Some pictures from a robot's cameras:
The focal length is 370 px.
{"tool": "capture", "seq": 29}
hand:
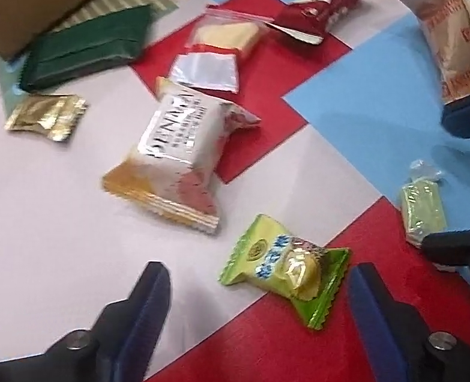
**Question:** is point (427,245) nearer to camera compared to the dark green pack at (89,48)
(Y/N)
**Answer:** Y

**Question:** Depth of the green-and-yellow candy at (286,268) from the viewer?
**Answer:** 12.6 centimeters

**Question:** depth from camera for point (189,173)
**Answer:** 13.6 centimeters

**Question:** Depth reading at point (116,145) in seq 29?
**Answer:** 17.9 centimeters

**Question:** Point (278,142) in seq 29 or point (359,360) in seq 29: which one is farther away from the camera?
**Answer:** point (278,142) in seq 29

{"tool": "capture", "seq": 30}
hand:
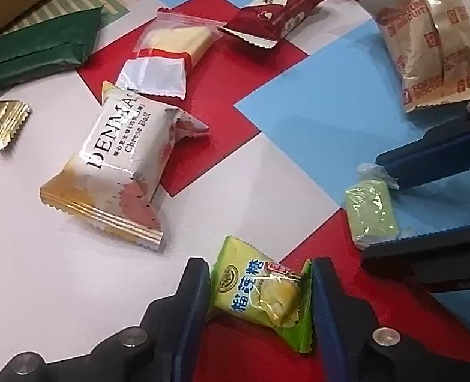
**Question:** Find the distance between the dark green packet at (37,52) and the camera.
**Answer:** 18.2 centimeters

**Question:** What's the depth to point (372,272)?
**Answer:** 12.2 centimeters

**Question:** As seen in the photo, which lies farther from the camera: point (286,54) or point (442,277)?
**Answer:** point (286,54)

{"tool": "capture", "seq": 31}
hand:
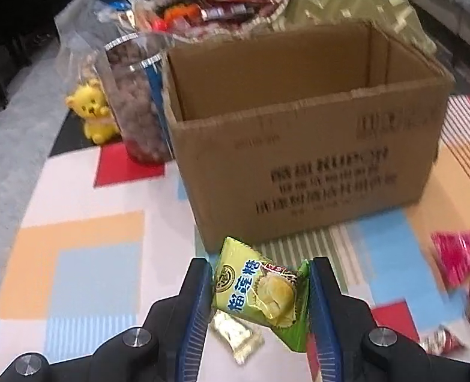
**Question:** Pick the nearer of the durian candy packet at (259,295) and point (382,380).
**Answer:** point (382,380)

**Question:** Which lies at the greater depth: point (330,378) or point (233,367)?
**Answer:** point (233,367)

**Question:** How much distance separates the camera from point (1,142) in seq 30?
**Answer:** 15.8 centimeters

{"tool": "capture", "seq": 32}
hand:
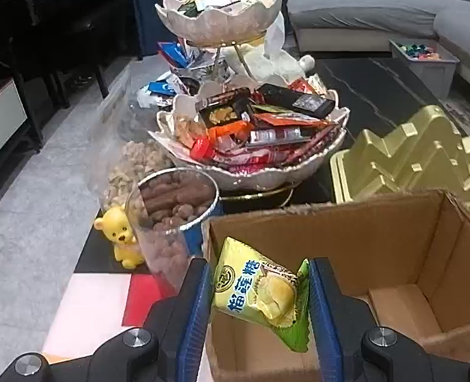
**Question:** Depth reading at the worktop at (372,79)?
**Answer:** 85.8 centimeters

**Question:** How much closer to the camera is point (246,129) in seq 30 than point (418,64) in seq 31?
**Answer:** 14.6 centimeters

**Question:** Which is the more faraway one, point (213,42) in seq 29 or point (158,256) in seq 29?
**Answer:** point (213,42) in seq 29

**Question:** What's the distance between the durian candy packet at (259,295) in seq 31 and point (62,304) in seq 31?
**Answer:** 30.2 centimeters

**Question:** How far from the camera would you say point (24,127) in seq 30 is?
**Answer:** 16.9 centimeters

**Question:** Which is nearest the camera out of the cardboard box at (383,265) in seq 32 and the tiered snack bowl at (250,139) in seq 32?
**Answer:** the cardboard box

